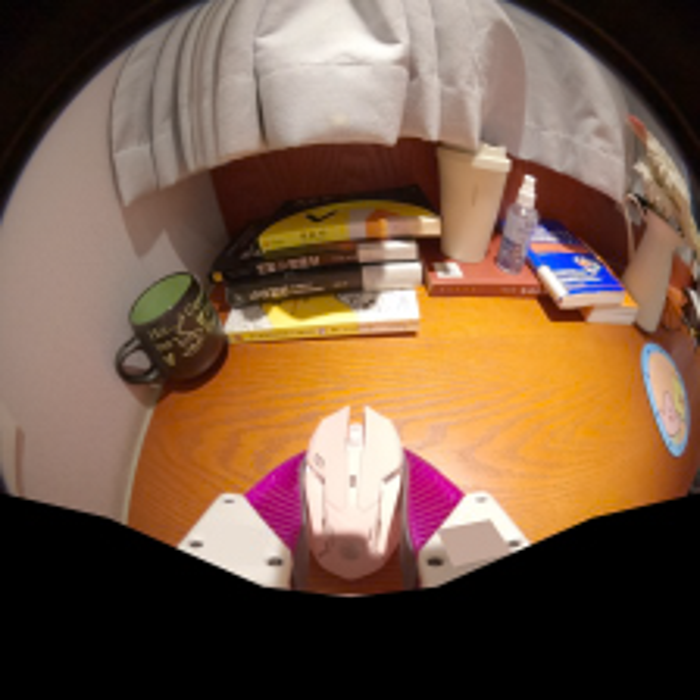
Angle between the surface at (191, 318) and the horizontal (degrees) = 84 deg
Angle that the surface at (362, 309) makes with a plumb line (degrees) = 85 deg
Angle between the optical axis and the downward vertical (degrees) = 41 deg
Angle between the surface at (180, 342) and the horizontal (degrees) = 86 deg
